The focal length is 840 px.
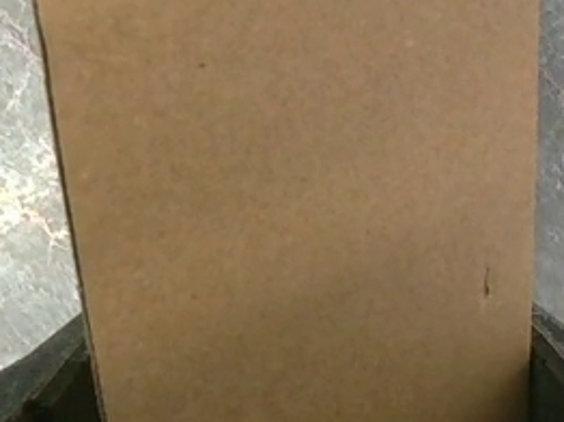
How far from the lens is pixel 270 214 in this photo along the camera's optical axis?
0.08m

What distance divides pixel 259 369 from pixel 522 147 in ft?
0.13

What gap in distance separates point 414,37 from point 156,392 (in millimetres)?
43

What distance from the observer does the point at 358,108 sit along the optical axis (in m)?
0.08

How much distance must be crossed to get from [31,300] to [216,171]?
0.25 metres

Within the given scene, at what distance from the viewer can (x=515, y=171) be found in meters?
0.10

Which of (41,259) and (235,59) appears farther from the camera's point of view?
(41,259)

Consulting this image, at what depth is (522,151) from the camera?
9.6 centimetres

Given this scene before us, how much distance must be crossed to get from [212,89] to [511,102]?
0.121 feet

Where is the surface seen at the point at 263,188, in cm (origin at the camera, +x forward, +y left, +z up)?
(7.9, 0.2, 0.2)

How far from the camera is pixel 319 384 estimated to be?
0.09 metres

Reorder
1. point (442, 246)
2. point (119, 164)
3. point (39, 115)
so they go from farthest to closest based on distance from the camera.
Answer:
point (39, 115) > point (442, 246) > point (119, 164)

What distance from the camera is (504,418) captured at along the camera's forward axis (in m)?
0.10

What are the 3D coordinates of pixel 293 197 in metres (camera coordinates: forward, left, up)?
(0.081, -0.001, 0.001)

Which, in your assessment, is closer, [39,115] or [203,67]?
[203,67]

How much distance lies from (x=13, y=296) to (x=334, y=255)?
0.805 feet

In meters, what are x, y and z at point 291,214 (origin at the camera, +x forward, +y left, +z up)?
(0.082, -0.001, 0.000)

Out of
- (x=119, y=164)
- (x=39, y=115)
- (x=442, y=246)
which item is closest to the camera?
(x=119, y=164)

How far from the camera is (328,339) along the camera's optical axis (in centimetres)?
8.7

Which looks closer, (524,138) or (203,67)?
(203,67)

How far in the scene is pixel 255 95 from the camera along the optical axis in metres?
0.08

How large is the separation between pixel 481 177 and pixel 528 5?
2.0 centimetres

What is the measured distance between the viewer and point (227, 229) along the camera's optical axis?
7.8cm
